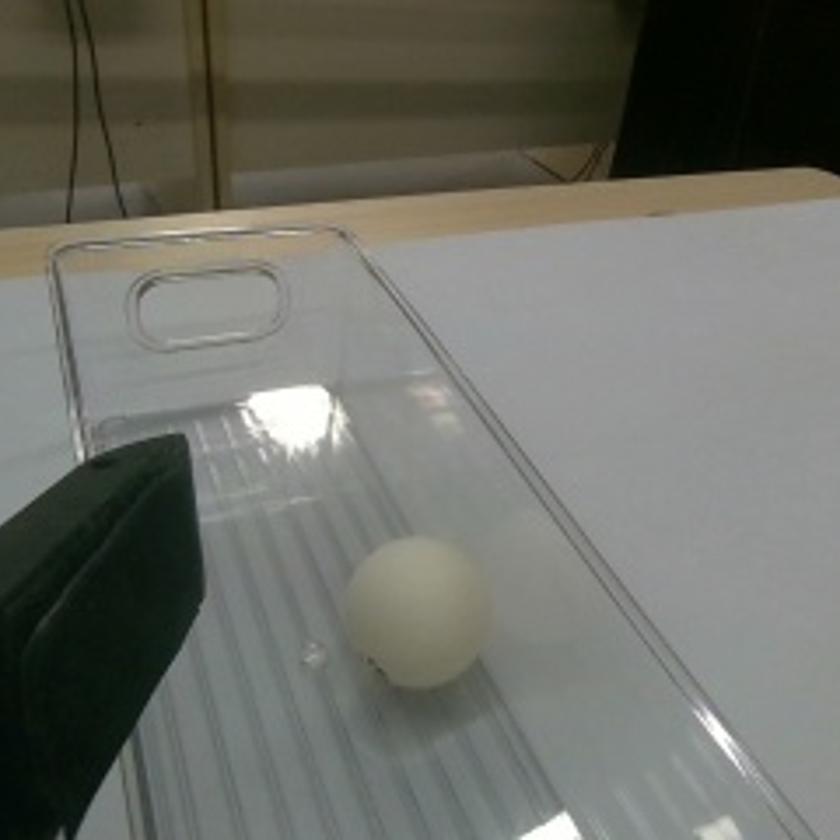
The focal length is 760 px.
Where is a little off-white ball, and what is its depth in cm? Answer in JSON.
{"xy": [414, 607], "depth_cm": 20.1}
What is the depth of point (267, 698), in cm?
21.2
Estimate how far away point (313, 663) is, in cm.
22.2
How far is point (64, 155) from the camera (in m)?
1.347
